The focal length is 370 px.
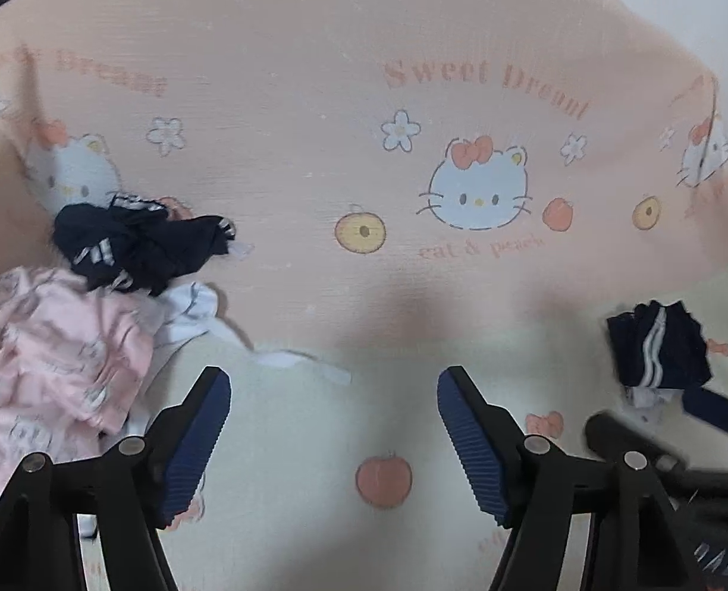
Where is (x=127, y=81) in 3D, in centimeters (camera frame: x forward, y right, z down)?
(32.6, -28.9, -26.4)

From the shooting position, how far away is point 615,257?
0.55 meters

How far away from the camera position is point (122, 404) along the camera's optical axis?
10.67 inches

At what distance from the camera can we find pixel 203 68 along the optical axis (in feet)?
1.13

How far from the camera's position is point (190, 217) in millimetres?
482

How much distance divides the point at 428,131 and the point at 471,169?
92mm

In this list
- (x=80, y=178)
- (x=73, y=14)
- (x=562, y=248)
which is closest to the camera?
(x=73, y=14)

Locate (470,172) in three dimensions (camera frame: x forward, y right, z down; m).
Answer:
(0.503, 0.159, -0.179)

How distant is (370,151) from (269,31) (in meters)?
0.21

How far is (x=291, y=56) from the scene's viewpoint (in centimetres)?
35.9

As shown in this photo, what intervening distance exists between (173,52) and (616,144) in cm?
69.5

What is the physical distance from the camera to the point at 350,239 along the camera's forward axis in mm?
495

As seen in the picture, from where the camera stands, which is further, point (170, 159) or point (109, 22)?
point (170, 159)

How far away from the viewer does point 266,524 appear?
0.28m

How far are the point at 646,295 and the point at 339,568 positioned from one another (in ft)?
2.07

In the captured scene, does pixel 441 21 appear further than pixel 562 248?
No

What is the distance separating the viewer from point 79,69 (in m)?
0.29

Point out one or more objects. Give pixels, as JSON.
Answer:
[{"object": "pink printed garment", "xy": [12, 357]}]
